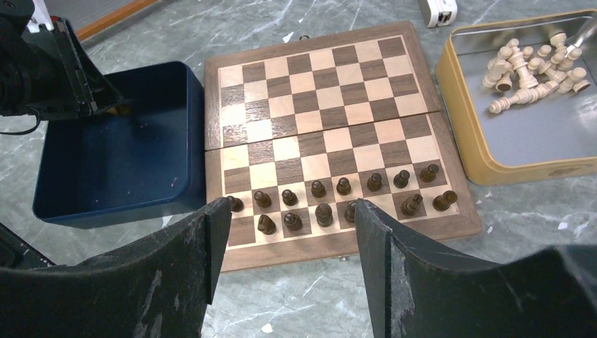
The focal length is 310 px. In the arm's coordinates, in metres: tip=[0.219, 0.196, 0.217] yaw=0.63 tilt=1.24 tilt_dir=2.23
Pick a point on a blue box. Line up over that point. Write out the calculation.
Blue box: pixel (121, 175)
Where the gripper would land: (317, 249)
Gap right in the image ~ -0.259 m
Gap up in the image ~ 0.098 m
Image right, in the arm's axes = (cos(yaw), sin(yaw)) = (cos(0.63), sin(0.63)) = (0.808, 0.589)
Image up, in the arm's axes = (-sin(yaw), cos(yaw)) = (-0.589, 0.808)
Move = gap right * image right + gap up * image up = -0.259 * (0.808, 0.589) + 0.098 * (-0.589, 0.808) = (-0.267, -0.073) m
New position = tip + move = (0.219, 0.196) + (-0.267, -0.073) = (-0.048, 0.123) m
Length of the move = sqrt((-0.267)**2 + (-0.073)**2) = 0.277 m
Lined up before the move (within 0.02 m)? 0.277 >= 0.02, so no
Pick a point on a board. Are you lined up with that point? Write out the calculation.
Board: pixel (324, 113)
Where the gripper would land: (317, 249)
Gap right in the image ~ 0.011 m
Gap up in the image ~ 0.161 m
Image right, in the arm's axes = (cos(yaw), sin(yaw)) = (cos(0.63), sin(0.63)) = (0.808, 0.589)
Image up, in the arm's axes = (-sin(yaw), cos(yaw)) = (-0.589, 0.808)
Move = gap right * image right + gap up * image up = 0.011 * (0.808, 0.589) + 0.161 * (-0.589, 0.808) = (-0.086, 0.137) m
New position = tip + move = (0.219, 0.196) + (-0.086, 0.137) = (0.133, 0.333) m
Length of the move = sqrt((-0.086)**2 + 0.137**2) = 0.162 m
Lined up (within 0.02 m)? 0.162 >= 0.02, so no
